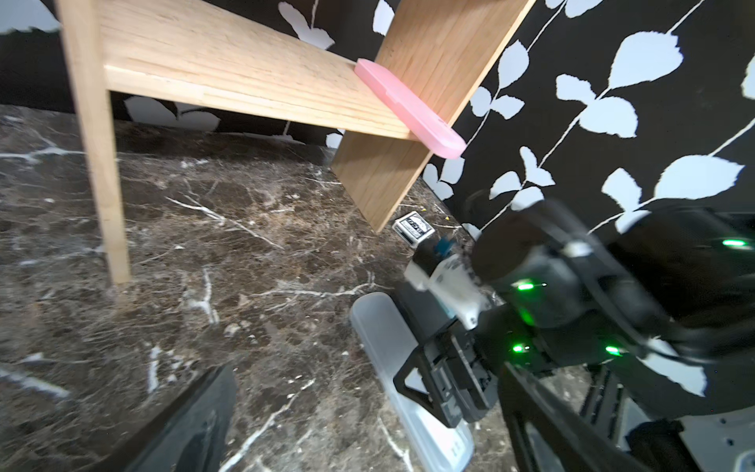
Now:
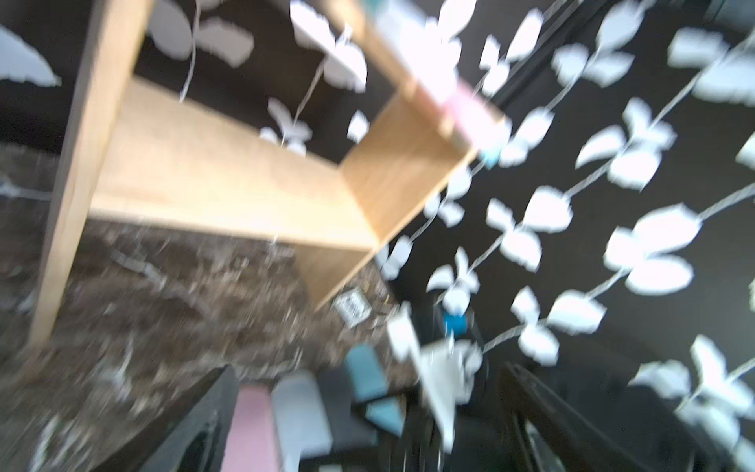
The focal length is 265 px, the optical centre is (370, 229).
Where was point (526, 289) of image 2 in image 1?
[619, 172]
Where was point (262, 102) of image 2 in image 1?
[272, 6]
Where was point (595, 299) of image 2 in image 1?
[722, 155]
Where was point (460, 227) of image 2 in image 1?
[523, 115]
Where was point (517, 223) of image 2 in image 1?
[599, 93]
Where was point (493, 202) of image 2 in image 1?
[562, 78]
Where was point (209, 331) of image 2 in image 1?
[279, 258]
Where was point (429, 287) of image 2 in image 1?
[494, 193]
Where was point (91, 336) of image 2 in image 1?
[169, 272]
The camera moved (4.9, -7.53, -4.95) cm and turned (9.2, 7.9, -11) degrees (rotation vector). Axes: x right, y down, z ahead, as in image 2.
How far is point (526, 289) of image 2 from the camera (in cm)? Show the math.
Same point in image 1: (619, 172)
Lens distortion: small
Corrected for the turn = (619, 172) rotated by (-9.2, -7.9, 11) degrees = (558, 258)
Shift in x = 558 - 526 = 32 px
Pixels from centre = 558 - 370 = 188 px
Depth = (focal length * move right - pixels from centre * move ahead) / shift = (265 * 4.9 - 188 * (-4.95)) / 32 = (1298.5 - (-930.6)) / 32 = 2229.1 / 32 = 69.7 cm
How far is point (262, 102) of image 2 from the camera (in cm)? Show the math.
Same point in image 1: (272, 6)
Lens distortion: small, but non-square pixels can throw off triangulation
Depth: about 52.4 cm
